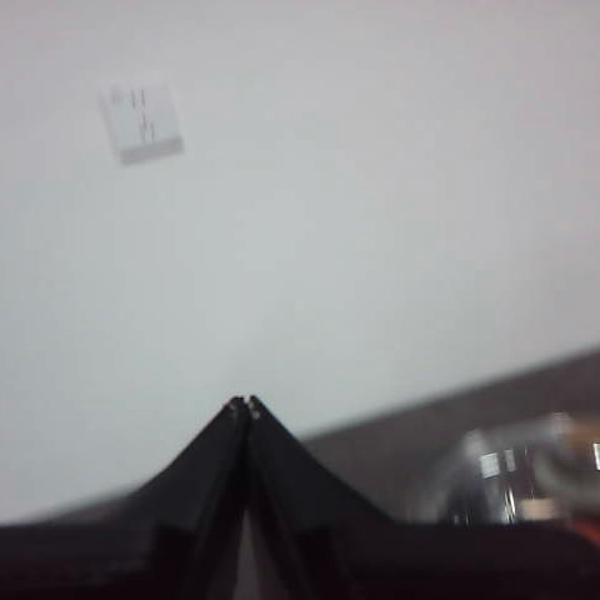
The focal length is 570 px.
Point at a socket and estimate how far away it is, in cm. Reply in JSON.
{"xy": [141, 123], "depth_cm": 73.0}
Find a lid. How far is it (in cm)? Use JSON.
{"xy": [535, 480], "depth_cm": 37.3}
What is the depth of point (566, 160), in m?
0.854
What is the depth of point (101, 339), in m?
0.777
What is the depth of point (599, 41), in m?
0.816
